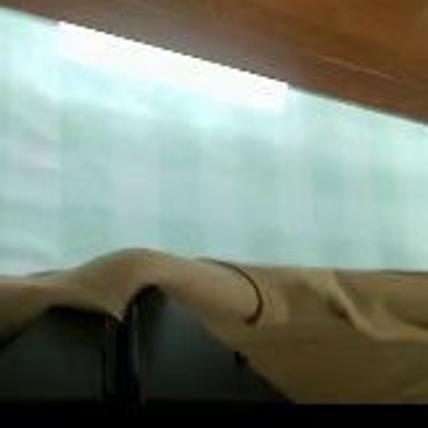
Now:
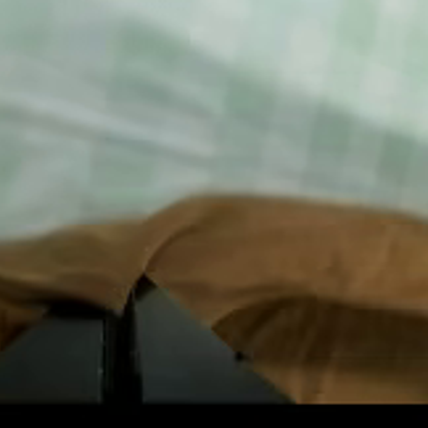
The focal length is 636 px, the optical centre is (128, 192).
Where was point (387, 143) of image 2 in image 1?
[253, 241]
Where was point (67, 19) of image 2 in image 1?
out of view
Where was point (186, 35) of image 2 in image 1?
[8, 192]
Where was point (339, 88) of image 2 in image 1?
[182, 203]
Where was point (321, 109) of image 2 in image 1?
[167, 225]
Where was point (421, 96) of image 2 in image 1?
[275, 192]
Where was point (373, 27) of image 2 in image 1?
[201, 145]
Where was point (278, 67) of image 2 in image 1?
[110, 198]
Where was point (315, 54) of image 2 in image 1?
[146, 179]
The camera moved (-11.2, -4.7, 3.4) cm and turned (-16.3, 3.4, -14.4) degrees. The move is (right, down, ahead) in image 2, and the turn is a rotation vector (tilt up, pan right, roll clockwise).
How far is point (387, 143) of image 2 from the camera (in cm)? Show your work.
Same point in image 1: (253, 241)
Lens distortion: small
With the camera's turn undone = (253, 241) rotated by (16.3, -3.4, 14.4) degrees = (222, 86)
Disparity in x = 222 - 387 = -165 px
Pixels from centre = 222 - 128 = 94 px
Depth = (focal length * move right - pixels from centre * move ahead) / disparity = (636 * (-11.2) - 94 * 3.4) / (-165) = (-7123.2 - 319.6) / (-165) = -7442.8 / (-165) = 45.1 cm
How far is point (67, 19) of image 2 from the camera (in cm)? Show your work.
Same point in image 1: out of view, so can't triangulate
Depth ≈ 29.9 cm
